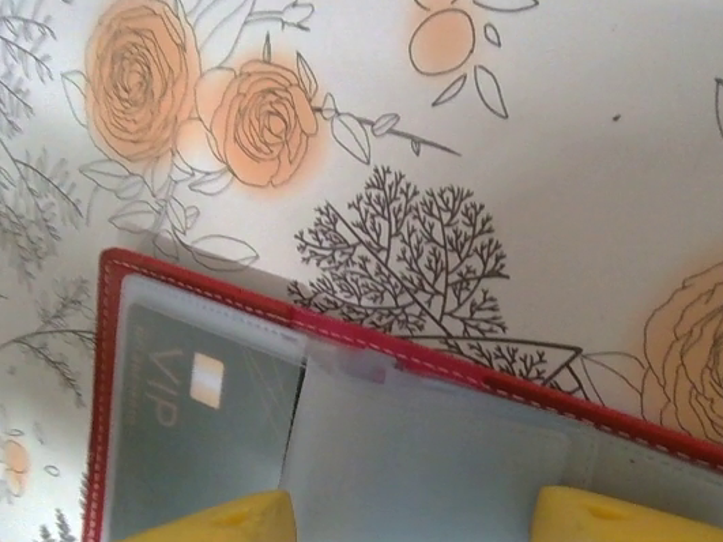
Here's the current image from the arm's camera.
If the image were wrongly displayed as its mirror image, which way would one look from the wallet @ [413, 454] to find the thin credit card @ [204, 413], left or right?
Right.
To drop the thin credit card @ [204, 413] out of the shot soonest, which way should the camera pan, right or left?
Right.
